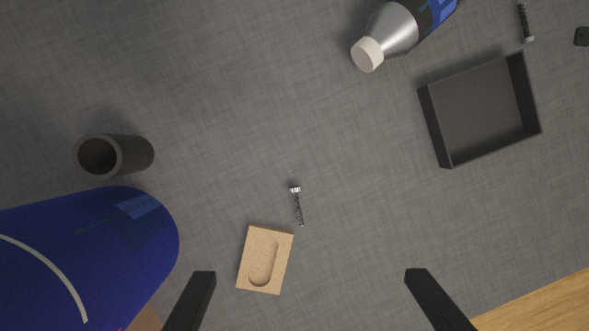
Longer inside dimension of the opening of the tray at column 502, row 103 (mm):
104
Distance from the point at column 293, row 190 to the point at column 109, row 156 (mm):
182
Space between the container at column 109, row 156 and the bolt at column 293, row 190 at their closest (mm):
143
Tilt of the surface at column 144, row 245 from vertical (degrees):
1
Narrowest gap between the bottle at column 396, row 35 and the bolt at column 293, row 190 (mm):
133
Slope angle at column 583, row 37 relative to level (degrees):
1
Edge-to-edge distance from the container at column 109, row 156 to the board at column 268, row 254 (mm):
120
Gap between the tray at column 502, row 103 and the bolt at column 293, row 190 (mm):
157
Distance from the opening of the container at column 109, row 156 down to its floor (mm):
48
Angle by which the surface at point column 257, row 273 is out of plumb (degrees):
90
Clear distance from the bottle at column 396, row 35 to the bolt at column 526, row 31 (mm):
82
